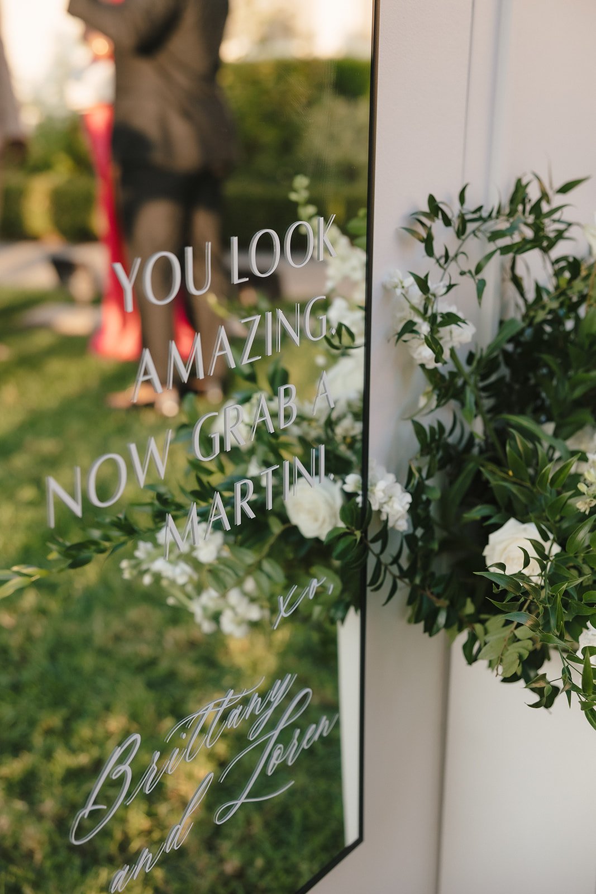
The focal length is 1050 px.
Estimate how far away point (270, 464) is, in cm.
103.1
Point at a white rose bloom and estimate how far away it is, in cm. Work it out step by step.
Location: (514, 545)
Edges: (485, 546), (559, 551)
Apparent size = sqrt((559 - 485)^2 + (551 - 546)^2) = 74 px
True size: about 7.5 cm
Distance = focal length * true size / apparent size = 1050 * 7.5 / 74 = 106.4 cm
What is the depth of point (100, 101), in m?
0.780
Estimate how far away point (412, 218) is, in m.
1.116
